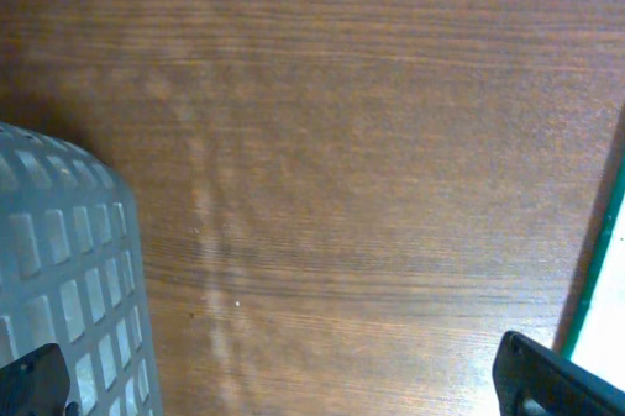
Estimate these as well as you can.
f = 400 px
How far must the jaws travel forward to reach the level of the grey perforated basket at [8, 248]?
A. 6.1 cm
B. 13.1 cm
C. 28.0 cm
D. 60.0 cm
A.

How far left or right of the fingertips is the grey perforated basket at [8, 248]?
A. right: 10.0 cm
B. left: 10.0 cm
B.

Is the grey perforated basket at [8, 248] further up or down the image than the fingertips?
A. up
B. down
A.

